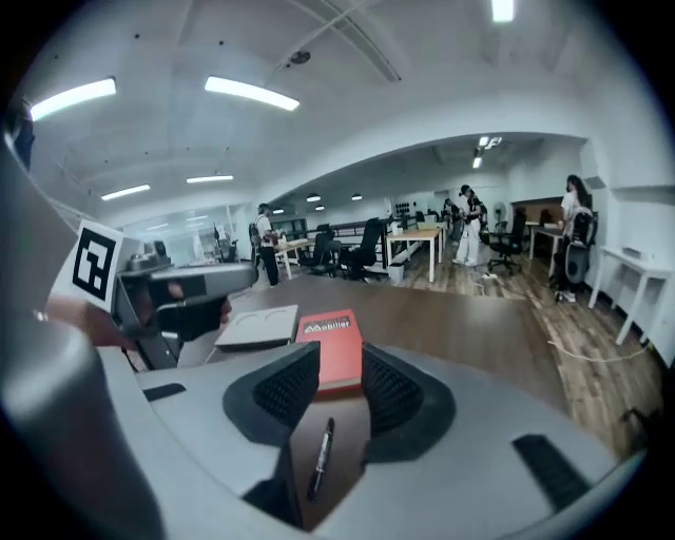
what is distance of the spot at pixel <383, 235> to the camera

Approximately 8.6 feet

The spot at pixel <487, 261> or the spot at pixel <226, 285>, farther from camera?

The spot at pixel <487, 261>

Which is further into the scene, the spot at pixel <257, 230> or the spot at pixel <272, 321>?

The spot at pixel <257, 230>

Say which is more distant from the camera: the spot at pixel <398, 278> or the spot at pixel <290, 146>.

The spot at pixel <290, 146>

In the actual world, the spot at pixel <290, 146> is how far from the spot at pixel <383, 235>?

Approximately 10.3 feet

